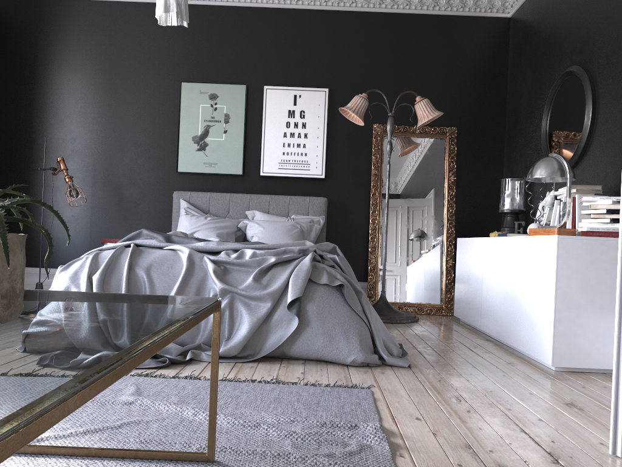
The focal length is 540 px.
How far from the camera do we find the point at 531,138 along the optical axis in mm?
5577

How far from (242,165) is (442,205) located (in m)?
2.39

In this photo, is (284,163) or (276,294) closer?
(276,294)

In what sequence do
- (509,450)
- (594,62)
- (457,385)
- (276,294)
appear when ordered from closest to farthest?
1. (509,450)
2. (457,385)
3. (276,294)
4. (594,62)

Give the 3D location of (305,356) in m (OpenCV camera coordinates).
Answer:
(-0.03, 0.72, 3.45)

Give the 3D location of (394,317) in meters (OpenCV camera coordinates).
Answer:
(0.83, 0.73, 5.38)

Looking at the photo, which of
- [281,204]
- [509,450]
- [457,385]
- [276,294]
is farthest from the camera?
[281,204]

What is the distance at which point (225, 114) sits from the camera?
6.33m

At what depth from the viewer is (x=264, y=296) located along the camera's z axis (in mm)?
3481

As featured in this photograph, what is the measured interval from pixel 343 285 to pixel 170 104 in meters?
3.85

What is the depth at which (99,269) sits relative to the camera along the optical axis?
3.58 meters

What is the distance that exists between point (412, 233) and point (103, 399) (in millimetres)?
4434

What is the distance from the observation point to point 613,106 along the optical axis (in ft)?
13.3

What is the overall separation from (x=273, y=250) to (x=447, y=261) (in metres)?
3.01

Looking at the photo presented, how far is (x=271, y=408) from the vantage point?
245 cm

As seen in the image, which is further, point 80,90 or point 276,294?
point 80,90

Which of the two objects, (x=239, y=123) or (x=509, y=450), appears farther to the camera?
(x=239, y=123)

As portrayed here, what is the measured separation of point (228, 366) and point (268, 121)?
148 inches

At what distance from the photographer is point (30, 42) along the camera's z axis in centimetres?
639

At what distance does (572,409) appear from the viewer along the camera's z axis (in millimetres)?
2661

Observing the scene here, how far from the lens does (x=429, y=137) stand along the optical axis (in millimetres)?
6320

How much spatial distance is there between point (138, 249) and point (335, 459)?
2565 millimetres

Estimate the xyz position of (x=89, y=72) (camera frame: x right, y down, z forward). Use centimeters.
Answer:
(-262, -203, 638)
